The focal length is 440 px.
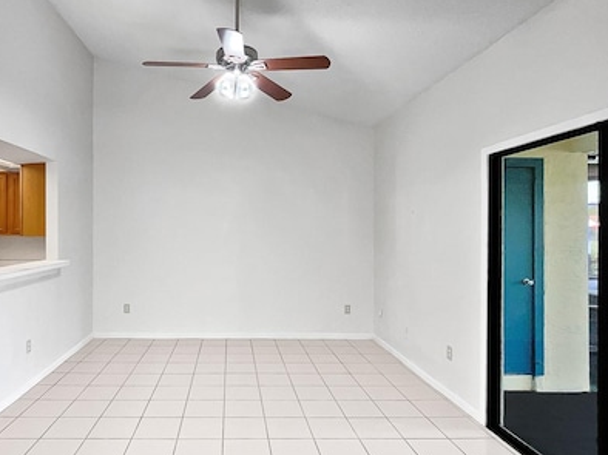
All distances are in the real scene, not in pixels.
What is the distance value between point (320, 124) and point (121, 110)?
8.19 ft

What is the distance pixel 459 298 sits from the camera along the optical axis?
3.66 metres

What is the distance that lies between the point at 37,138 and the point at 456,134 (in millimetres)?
3513

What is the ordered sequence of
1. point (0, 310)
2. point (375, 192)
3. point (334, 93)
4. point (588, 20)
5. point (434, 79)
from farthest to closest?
point (375, 192) → point (334, 93) → point (434, 79) → point (0, 310) → point (588, 20)

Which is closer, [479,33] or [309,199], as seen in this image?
[479,33]

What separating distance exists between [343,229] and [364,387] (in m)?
2.23

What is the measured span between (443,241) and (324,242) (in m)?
1.95

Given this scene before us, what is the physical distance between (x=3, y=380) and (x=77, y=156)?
8.36 ft

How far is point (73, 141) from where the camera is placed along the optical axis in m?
4.42

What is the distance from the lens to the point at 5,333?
2971 millimetres

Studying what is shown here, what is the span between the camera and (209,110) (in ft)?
17.7

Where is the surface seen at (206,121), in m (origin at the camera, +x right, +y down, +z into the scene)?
(-1.26, -1.33, 5.39)

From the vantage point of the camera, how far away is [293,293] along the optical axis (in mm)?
5562

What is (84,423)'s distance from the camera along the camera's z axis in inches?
112

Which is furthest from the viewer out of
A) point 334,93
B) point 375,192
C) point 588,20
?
point 375,192

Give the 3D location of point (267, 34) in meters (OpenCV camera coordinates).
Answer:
(-0.33, -1.59, 3.65)

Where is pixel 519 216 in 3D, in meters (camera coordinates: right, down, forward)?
(1.78, -0.08, 4.07)

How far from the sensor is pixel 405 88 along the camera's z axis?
14.2 ft

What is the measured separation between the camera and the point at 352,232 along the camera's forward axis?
5717 mm

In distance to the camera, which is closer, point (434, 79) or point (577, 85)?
point (577, 85)

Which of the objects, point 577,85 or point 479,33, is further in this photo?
point 479,33

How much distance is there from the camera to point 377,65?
3925mm

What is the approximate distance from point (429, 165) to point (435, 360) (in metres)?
1.74
